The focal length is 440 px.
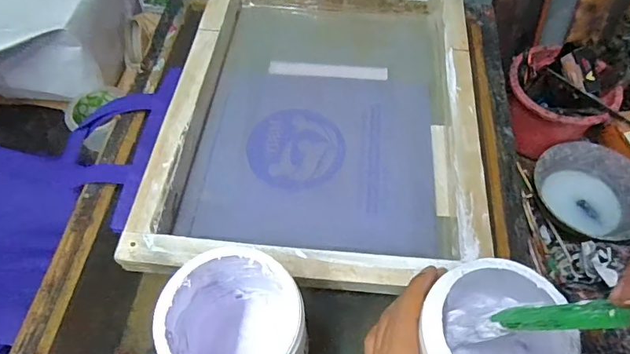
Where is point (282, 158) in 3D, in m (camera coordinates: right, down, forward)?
(-0.039, -0.022, 0.526)

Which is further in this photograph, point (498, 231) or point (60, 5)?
point (60, 5)

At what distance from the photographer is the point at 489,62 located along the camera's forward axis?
61.3cm

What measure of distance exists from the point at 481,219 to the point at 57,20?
2.128ft

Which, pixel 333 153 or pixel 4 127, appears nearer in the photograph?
pixel 333 153

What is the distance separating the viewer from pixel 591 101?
0.601m

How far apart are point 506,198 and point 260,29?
409mm

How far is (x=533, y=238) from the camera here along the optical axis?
2.053ft

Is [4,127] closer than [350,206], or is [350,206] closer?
[350,206]

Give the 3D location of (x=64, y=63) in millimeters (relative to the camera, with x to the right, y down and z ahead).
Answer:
(-397, -180, 710)

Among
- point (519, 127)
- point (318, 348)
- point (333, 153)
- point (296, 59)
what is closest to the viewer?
point (318, 348)

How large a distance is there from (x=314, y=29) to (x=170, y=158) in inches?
11.54

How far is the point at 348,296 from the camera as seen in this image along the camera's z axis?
437mm

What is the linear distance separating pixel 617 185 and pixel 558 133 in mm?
123

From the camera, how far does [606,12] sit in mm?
704

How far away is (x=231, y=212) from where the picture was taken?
0.488 m

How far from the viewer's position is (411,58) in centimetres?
60.9

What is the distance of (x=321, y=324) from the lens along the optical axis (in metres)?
0.430

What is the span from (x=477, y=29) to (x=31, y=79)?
695 millimetres

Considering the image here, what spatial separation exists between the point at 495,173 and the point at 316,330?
27.5 cm

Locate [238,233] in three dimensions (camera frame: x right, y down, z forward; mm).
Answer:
(-81, 60, 471)

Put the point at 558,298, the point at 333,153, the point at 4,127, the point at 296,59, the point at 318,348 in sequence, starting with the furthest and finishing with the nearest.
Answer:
the point at 4,127
the point at 296,59
the point at 333,153
the point at 318,348
the point at 558,298

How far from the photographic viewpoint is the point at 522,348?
36.0cm
